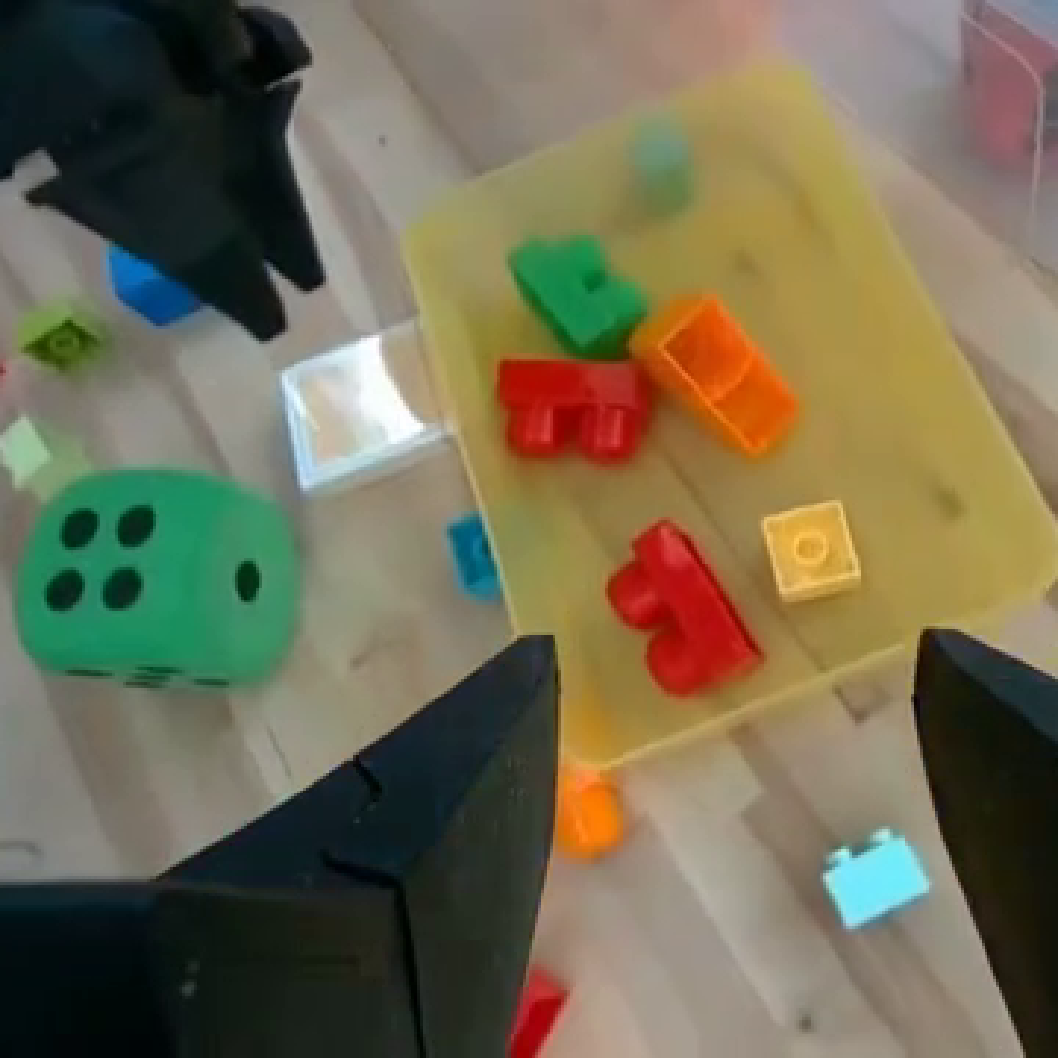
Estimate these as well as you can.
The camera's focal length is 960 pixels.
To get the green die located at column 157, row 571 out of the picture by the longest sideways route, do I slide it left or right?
right
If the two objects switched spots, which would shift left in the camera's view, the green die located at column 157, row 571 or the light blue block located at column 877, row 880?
the light blue block
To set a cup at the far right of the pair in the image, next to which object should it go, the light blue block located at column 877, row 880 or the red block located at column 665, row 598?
the light blue block
